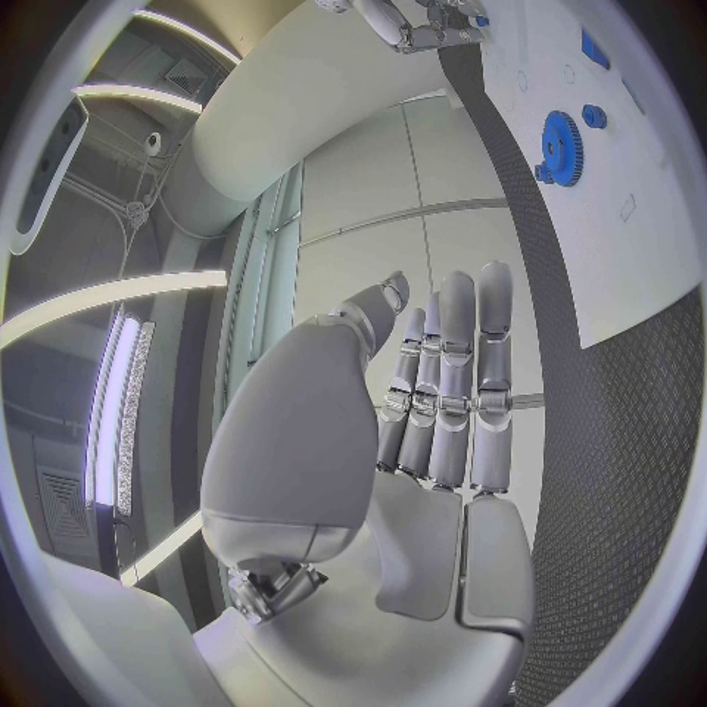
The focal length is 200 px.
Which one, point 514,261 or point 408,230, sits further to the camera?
point 408,230

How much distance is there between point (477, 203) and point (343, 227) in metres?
0.878

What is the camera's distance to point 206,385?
5.096 ft

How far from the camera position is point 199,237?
1.532m

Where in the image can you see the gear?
[560, 145]

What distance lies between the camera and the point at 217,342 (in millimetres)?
1540

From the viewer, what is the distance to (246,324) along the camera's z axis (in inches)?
68.82

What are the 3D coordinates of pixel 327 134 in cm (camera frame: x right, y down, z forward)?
(-19.0, -115.5, 100.1)

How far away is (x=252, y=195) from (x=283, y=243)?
507mm

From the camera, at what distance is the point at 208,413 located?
1.502 m

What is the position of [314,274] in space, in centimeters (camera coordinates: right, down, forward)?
(-29.6, -45.4, 134.0)

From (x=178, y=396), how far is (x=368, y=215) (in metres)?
2.054

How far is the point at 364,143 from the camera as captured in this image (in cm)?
129.9

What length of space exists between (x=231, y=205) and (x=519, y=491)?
260.0cm

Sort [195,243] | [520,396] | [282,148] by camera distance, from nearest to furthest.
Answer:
[520,396] < [282,148] < [195,243]

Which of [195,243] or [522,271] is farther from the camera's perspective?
[195,243]

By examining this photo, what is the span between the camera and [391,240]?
112.7cm

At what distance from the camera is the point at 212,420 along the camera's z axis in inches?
57.47
